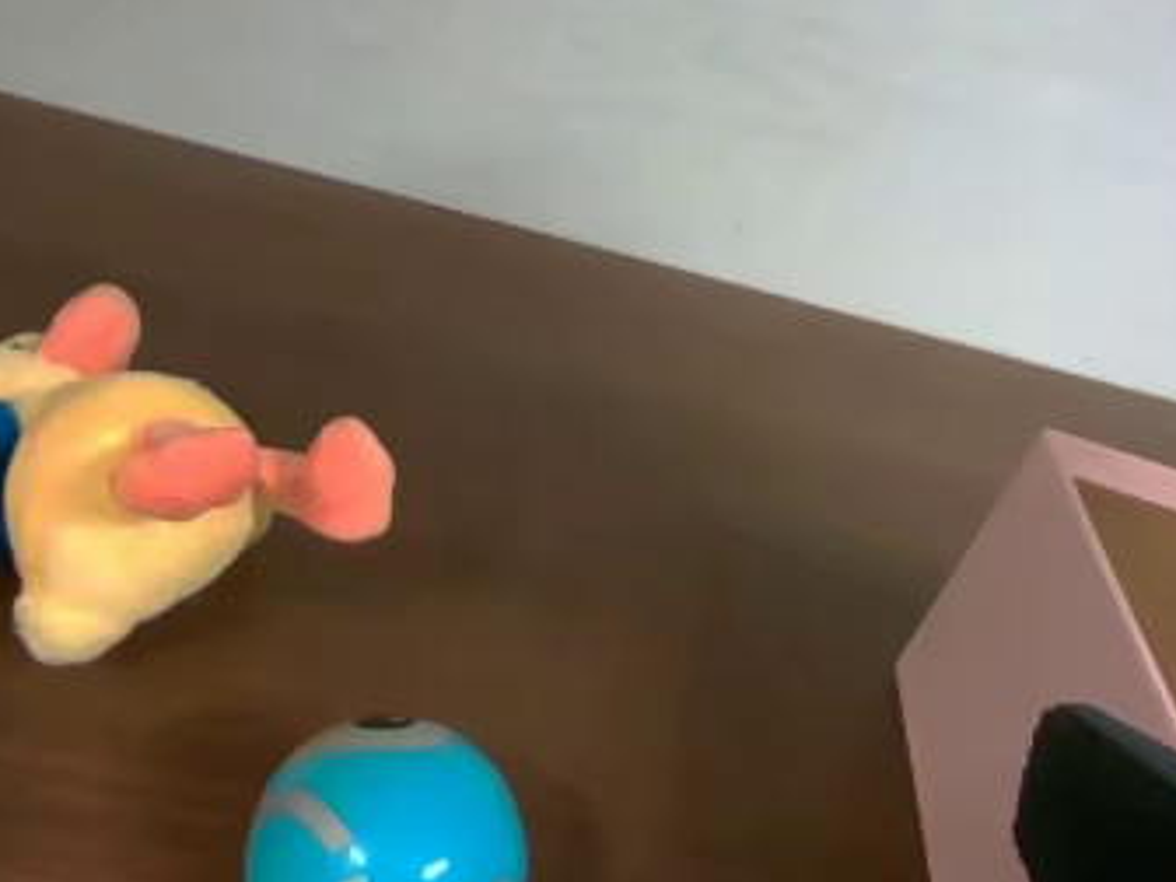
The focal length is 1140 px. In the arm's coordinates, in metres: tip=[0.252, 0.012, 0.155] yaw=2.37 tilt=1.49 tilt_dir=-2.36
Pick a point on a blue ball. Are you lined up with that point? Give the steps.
Blue ball: pixel (386, 834)
Going straight down, the gripper lands: below the image
Offset right in the image ≈ 0.008 m
Offset up in the image ≈ 0.075 m
Image right, in the arm's axes = (cos(yaw), sin(yaw)) = (cos(2.37), sin(2.37)) = (-0.717, 0.697)
Image up, in the arm's axes = (-sin(yaw), cos(yaw)) = (-0.697, -0.717)
Move = offset right · image right + offset up · image up = 0.008 · (-0.717, 0.697) + 0.075 · (-0.697, -0.717) = (-0.058, -0.048) m
Goal = tip + move = (0.252, 0.012) + (-0.058, -0.048) = (0.194, -0.036) m
Distance to move = √((-0.058)² + (-0.048)²) = 0.075 m
Lined up (within 0.02 m)? 0.075 ≥ 0.02, so no
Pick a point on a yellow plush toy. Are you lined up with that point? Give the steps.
Yellow plush toy: pixel (106, 470)
Going straight down, the gripper lands: below the image
Offset right in the image ≈ -0.070 m
Offset up in the image ≈ 0.159 m
Image right, in the arm's axes = (cos(yaw), sin(yaw)) = (cos(2.37), sin(2.37)) = (-0.717, 0.697)
Image up, in the arm's axes = (-sin(yaw), cos(yaw)) = (-0.697, -0.717)
Move = offset right · image right + offset up · image up = -0.070 · (-0.717, 0.697) + 0.159 · (-0.697, -0.717) = (-0.061, -0.163) m
Goal = tip + move = (0.252, 0.012) + (-0.061, -0.163) = (0.191, -0.151) m
Distance to move = √((-0.061)² + (-0.163)²) = 0.174 m
Lined up (within 0.02 m)? 0.174 ≥ 0.02, so no
